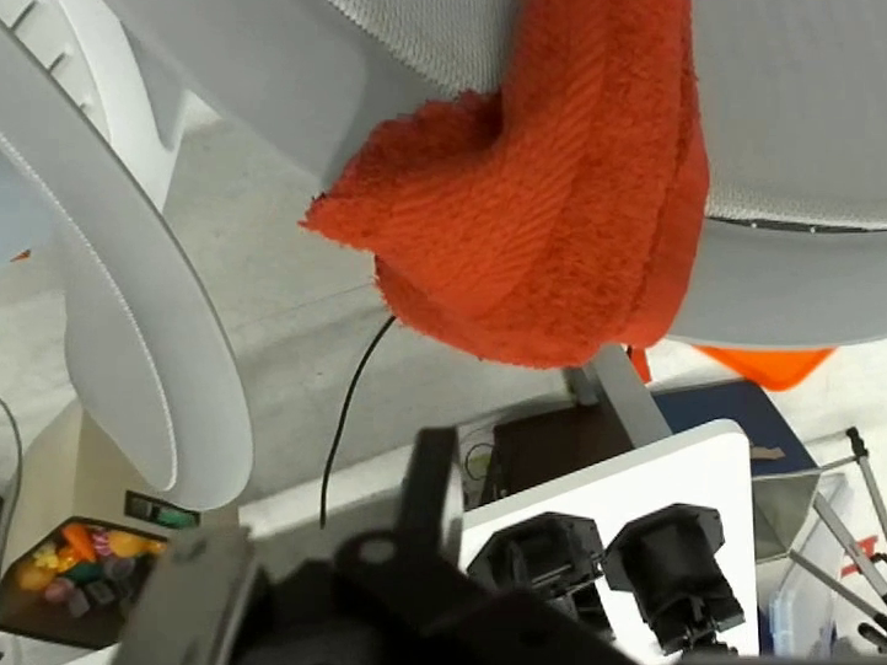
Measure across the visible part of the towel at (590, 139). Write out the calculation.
Real size ≈ 14.0 cm
Edges: (434, 338), (691, 13)
Apparent size = √((691 - 434)² + (338 - 13)²) = 414 px
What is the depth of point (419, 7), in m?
0.279
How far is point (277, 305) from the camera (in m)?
1.414
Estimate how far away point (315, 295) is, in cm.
142.4
